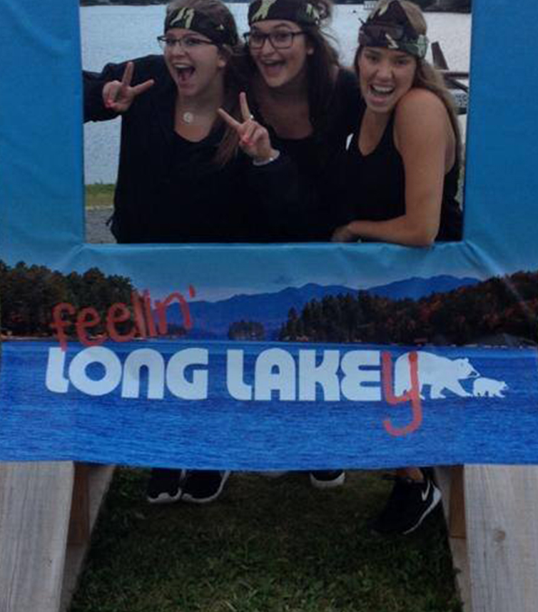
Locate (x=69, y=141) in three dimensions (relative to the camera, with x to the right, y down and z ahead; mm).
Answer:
(-572, -471, 2977)

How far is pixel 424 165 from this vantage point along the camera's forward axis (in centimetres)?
303

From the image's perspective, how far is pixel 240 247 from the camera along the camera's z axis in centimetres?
308

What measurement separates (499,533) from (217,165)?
53.7 inches

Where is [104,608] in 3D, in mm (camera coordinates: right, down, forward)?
(-515, 947, 3356)

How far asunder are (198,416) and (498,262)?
1013 millimetres

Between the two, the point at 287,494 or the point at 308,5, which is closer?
the point at 308,5

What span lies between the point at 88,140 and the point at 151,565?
148 centimetres

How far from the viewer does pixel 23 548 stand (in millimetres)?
3111

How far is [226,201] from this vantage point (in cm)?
311

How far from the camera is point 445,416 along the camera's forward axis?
10.4 ft

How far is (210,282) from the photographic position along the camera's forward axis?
3.12 meters

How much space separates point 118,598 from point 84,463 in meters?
0.44

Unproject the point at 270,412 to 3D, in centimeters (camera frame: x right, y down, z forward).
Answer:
(0, 32, 318)

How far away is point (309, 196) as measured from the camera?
10.1 ft

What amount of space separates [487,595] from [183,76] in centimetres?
173

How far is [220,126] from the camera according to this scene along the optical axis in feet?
9.96

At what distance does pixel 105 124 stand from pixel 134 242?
37 cm

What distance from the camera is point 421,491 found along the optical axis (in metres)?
3.86

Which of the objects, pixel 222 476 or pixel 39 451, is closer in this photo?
pixel 39 451

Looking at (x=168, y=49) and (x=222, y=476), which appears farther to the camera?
(x=222, y=476)
